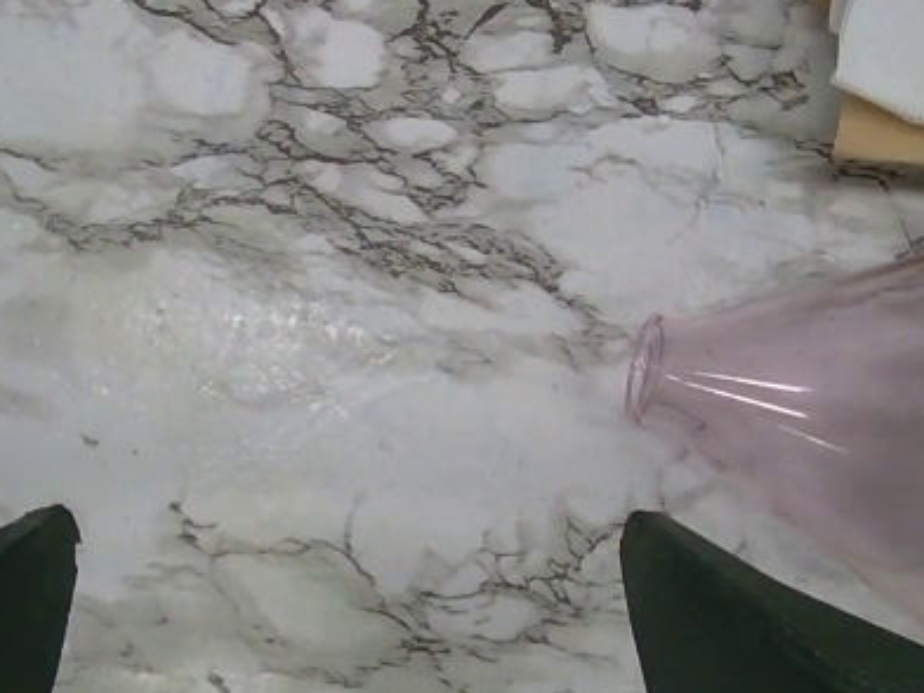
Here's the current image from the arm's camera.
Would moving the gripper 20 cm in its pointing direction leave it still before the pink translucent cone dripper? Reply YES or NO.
NO
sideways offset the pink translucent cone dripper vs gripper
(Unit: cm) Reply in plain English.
Probably 16.3 cm to the right.
